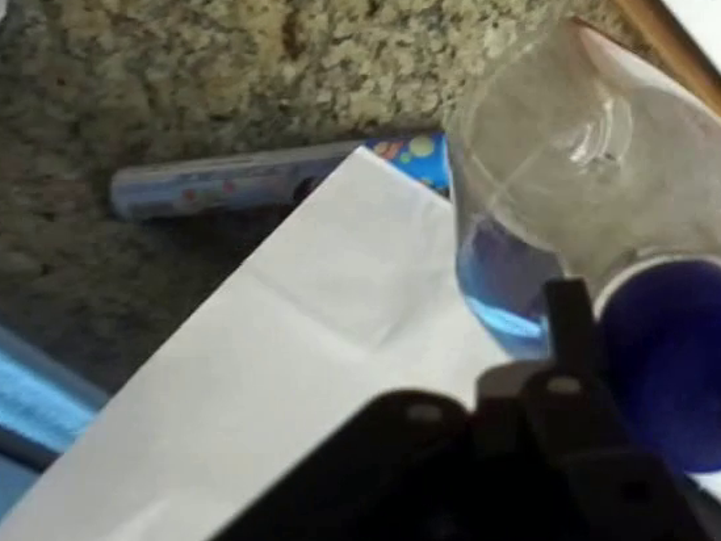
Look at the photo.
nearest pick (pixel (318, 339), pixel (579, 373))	pixel (579, 373)
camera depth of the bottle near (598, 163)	19.2 cm
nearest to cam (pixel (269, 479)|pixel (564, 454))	pixel (564, 454)
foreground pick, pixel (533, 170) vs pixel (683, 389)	pixel (683, 389)
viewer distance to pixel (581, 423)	11.7 cm
